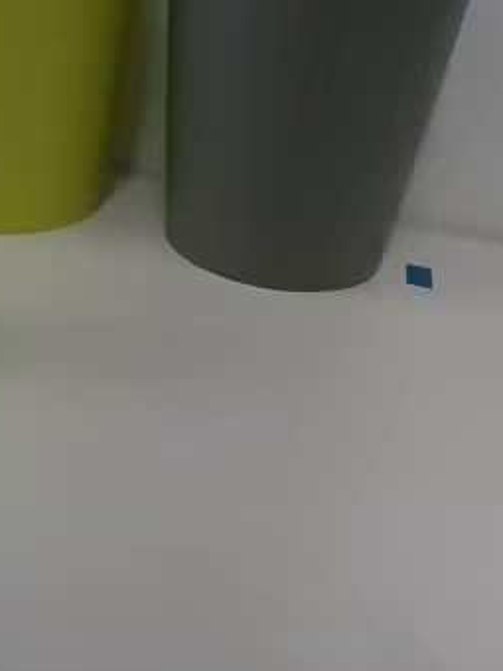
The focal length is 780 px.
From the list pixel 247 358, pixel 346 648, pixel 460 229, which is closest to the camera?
pixel 346 648

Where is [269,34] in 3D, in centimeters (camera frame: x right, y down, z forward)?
(1.0, -16.5, 41.0)

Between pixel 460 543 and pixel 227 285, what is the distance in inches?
9.07

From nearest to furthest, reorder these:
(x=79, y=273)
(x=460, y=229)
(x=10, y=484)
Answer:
1. (x=10, y=484)
2. (x=79, y=273)
3. (x=460, y=229)

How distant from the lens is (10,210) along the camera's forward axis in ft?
1.634

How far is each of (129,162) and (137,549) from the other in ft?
1.383

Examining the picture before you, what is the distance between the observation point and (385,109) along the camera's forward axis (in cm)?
44.5

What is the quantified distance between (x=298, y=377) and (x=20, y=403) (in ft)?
0.461

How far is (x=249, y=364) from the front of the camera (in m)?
0.415

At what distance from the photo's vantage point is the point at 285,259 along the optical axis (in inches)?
19.25

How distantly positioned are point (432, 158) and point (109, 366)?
0.354m

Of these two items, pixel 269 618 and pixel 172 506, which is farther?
pixel 172 506

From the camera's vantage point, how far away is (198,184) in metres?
0.482

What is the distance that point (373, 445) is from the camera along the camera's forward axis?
36.9cm

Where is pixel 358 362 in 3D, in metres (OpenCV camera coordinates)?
(0.059, 0.014, 0.433)

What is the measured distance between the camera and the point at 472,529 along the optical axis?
328 millimetres

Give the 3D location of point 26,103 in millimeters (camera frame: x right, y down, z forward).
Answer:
(-138, -143, 463)

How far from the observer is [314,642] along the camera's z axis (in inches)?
10.53

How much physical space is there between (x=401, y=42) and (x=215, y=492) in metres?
0.267

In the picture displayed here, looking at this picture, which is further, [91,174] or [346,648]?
[91,174]

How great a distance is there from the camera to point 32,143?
480 millimetres

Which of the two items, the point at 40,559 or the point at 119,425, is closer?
the point at 40,559

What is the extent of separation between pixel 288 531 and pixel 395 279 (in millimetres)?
276
